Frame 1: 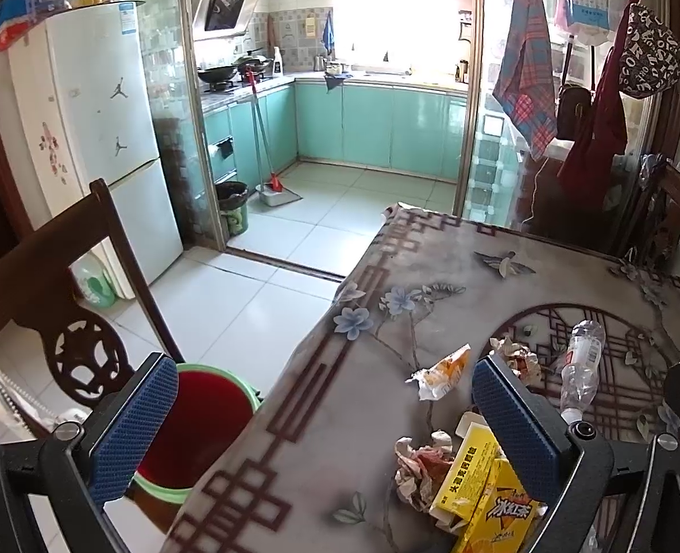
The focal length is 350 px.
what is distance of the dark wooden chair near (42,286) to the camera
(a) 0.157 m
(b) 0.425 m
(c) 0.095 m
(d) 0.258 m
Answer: (b) 0.425 m
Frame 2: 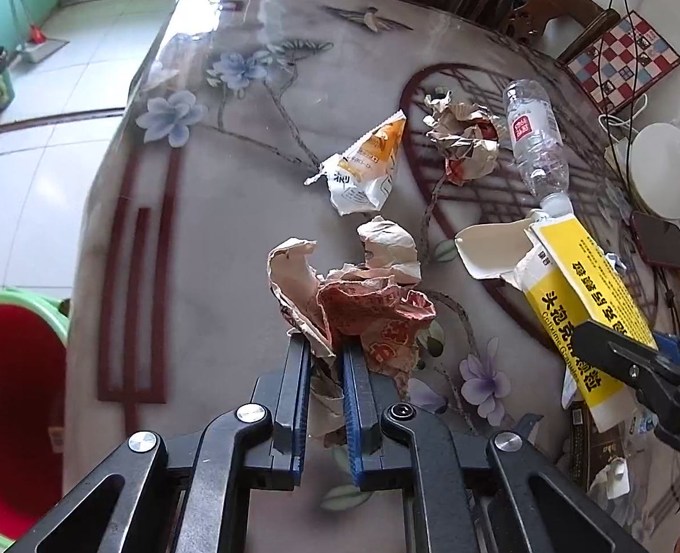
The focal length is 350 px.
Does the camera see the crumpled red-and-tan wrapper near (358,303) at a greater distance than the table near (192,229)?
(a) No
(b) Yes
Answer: (a) No
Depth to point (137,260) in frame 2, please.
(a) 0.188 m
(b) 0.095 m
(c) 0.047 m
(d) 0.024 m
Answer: (a) 0.188 m
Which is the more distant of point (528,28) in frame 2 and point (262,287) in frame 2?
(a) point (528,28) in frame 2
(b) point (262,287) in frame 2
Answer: (a) point (528,28) in frame 2
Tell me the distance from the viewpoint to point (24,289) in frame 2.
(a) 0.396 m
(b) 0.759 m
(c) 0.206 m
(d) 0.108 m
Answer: (b) 0.759 m
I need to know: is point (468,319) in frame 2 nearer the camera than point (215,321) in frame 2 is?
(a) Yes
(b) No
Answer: (b) No
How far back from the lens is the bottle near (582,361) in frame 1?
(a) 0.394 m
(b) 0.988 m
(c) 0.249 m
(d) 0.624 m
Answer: (a) 0.394 m
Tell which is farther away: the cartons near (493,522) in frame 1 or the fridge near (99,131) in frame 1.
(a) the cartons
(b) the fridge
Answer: (b) the fridge
